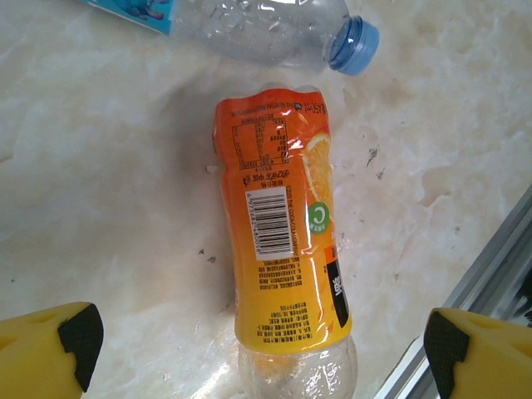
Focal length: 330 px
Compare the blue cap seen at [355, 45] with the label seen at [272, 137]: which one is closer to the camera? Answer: the label
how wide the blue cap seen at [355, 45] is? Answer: approx. 2.4 cm
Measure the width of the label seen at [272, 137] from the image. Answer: approx. 5.1 cm
